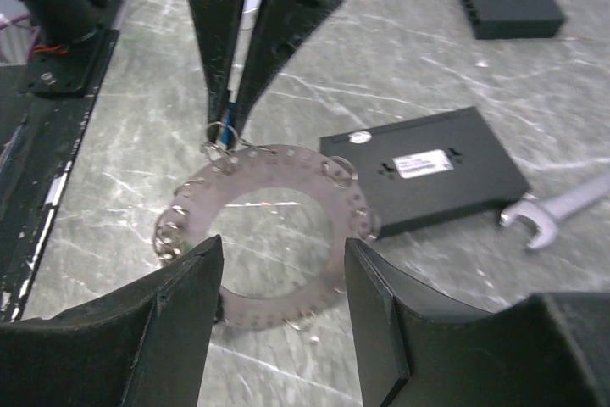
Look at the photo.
From the camera's view, which way would the spanner have to be slid to move it toward the gripper, right or left?

left

In a list sorted by increasing x-coordinate, would an object exactly at the image centre come before or after the spanner?

before

Nudging the black box near (440, 173) so it sits further from the image's vertical centre line means moving it which way, left or right?

right

